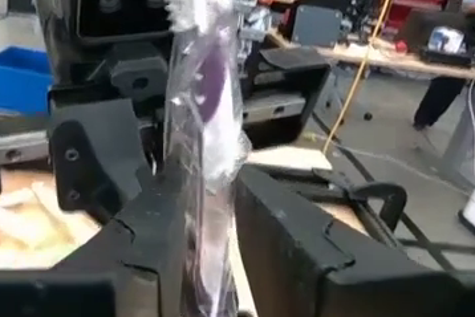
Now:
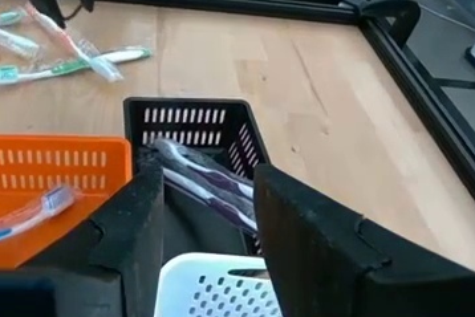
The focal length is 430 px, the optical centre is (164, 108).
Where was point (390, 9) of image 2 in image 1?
[378, 193]
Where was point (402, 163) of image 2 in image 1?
out of view
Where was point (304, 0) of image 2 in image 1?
[296, 181]
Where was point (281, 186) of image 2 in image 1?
on the gripper
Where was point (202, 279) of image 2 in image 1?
out of view
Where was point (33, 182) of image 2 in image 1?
out of view
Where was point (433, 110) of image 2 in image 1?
hidden
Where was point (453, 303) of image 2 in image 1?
on the gripper
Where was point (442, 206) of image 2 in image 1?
out of view
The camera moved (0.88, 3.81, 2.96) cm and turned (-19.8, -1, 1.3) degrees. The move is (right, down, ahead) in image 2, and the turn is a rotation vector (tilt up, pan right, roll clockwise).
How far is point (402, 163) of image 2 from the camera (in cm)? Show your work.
Match in image 1: out of view, so can't triangulate
Estimated depth ≈ 42.6 cm
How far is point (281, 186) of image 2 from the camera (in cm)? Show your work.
Match in image 1: it moves with the camera, so can't triangulate
Estimated depth ≈ 9.0 cm
